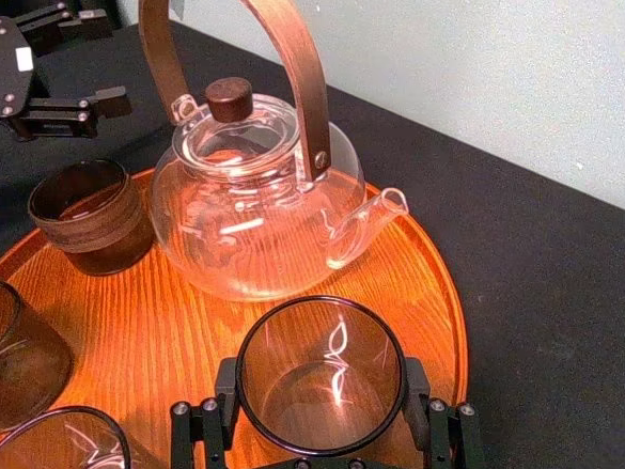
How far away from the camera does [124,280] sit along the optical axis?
304 mm

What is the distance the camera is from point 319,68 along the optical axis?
192 millimetres

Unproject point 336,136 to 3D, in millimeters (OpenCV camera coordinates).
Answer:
(15, -62, 270)

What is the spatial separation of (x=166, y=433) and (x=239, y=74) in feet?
1.482

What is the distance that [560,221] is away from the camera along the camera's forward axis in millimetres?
303

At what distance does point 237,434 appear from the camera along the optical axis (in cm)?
21.5

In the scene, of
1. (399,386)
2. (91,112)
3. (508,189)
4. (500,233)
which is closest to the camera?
(399,386)

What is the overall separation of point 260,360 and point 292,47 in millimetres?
136

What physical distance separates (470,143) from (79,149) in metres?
0.404

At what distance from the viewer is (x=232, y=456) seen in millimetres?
208

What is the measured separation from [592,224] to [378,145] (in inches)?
7.23

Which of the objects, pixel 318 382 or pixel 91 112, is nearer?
pixel 318 382

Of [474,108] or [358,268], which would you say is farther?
[474,108]

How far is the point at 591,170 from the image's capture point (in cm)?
31.8

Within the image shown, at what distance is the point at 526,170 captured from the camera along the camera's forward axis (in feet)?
1.140

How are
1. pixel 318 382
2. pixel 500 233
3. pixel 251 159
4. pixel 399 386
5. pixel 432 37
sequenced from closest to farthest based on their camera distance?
1. pixel 399 386
2. pixel 318 382
3. pixel 251 159
4. pixel 500 233
5. pixel 432 37

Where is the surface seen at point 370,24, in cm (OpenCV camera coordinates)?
(5.6, -20.3, 41.1)

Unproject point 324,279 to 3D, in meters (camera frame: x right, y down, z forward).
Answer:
(0.007, 0.028, 0.265)

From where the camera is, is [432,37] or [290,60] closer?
[290,60]

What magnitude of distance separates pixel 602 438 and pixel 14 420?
30.6cm

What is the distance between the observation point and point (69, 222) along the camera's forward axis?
0.266 m

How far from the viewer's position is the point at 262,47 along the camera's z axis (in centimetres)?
57.0

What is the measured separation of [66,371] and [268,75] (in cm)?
41.2
